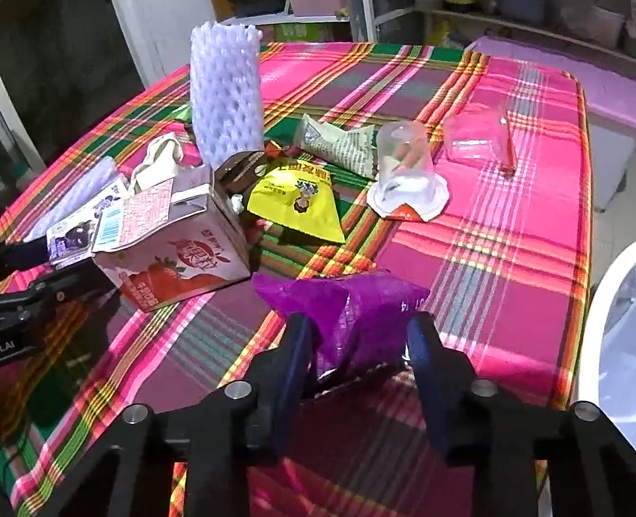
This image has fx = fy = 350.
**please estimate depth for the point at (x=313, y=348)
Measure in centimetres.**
11

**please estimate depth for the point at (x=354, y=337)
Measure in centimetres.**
11

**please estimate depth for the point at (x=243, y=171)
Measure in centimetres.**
17

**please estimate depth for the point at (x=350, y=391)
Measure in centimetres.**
13

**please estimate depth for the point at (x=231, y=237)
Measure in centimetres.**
16

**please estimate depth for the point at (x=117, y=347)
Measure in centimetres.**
17

